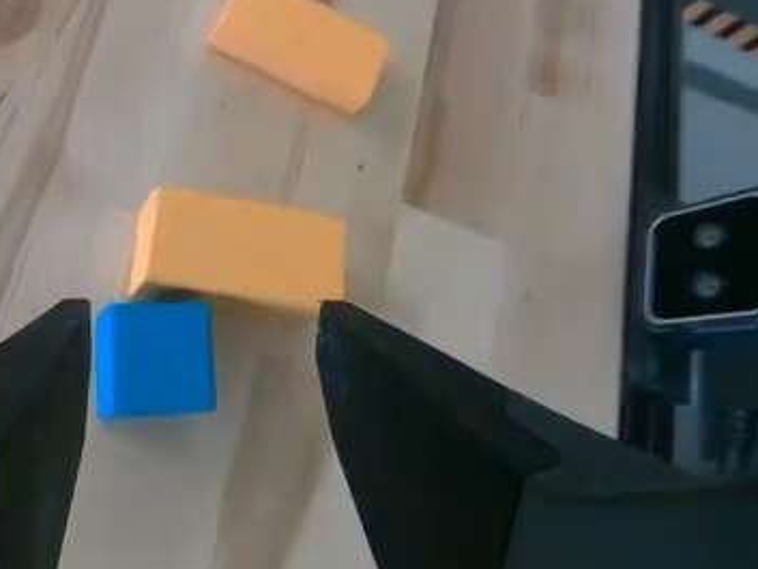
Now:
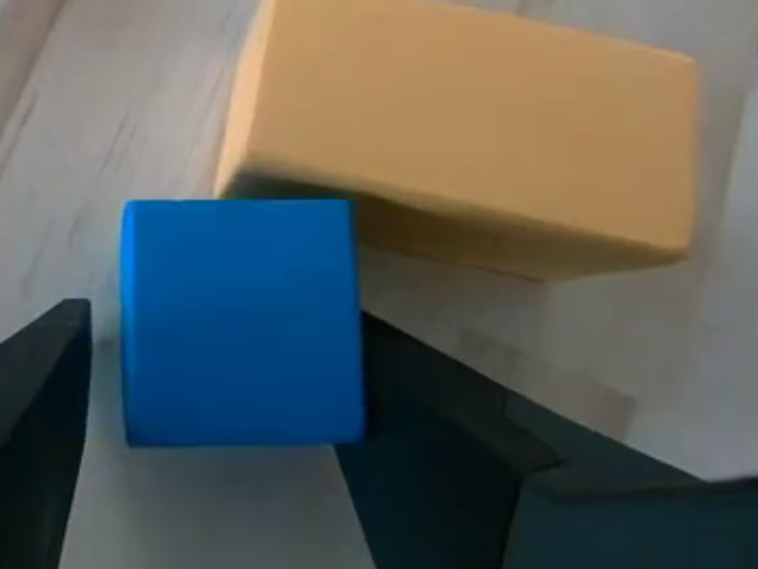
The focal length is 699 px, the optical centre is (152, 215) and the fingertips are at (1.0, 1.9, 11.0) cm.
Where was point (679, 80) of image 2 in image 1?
[337, 234]
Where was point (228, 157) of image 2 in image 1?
[136, 274]
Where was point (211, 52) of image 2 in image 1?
[124, 211]
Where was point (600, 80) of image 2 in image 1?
[303, 236]
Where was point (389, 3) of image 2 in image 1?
[210, 204]
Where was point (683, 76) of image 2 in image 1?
[340, 231]
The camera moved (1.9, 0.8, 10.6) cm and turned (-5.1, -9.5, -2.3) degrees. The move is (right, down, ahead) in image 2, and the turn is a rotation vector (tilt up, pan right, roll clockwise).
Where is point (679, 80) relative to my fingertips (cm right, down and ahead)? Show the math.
Same point in image 1: (337, 234)
Lens distortion: small
With the camera's turn undone = (337, 234) rotated by (5.1, 9.5, 2.3) degrees = (469, 181)
Shift in x = 469 - 679 = -210 px
Pixels from centre = 469 - 152 = 317 px
Depth = (focal length · move right - pixels from centre · move ahead) / shift = (699 · 1.9 - 317 · 10.6) / (-210) = (1328.1 - 3360.2) / (-210) = -2032.1 / (-210) = 9.7 cm
Right of the camera = (x - centre x) · depth / focal length = (679 - 152) · 9.7 / 699 = 7.3 cm
Down from the camera = (y - centre y) · depth / focal length = (80 - 215) · 9.7 / 699 = -1.9 cm
From the fingertips = (right, down, depth) - fingertips = (7.3, -1.9, 9.7) - (1.0, 1.9, 11.0) = (6.3, -3.8, -1.3) cm
Between the fingers? no
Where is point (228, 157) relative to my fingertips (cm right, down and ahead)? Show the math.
Same point in image 1: (136, 274)
Lens distortion: small
With the camera's turn undone = (136, 274) rotated by (5.1, 9.5, 2.3) degrees = (251, 213)
Shift in y = 213 - 157 = 56 px
Pixels from centre = 213 - 215 = -2 px
Depth = (focal length · move down - pixels from centre · move ahead) / shift = (699 · 0.8 - (-2) · 10.6) / 56 = (559.2 - (-21.2)) / 56 = 580.4 / 56 = 10.4 cm
Right of the camera = (x - centre x) · depth / focal length = (228 - 152) · 10.4 / 699 = 1.1 cm
Down from the camera = (y - centre y) · depth / focal length = (157 - 215) · 10.4 / 699 = -0.9 cm
From the fingertips = (right, down, depth) - fingertips = (1.1, -0.9, 10.4) - (1.0, 1.9, 11.0) = (0.1, -2.8, -0.6) cm
Between the fingers? no
